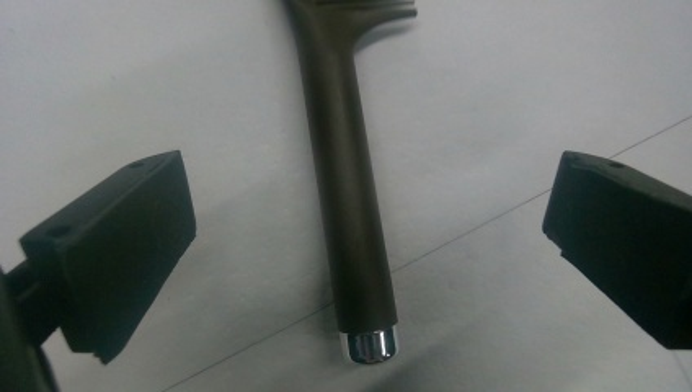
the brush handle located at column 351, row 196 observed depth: 11.4 centimetres
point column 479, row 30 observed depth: 13.5 centimetres
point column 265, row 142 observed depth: 12.6 centimetres
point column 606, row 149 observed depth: 13.7 centimetres
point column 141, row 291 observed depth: 6.9 centimetres
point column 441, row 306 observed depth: 12.7 centimetres
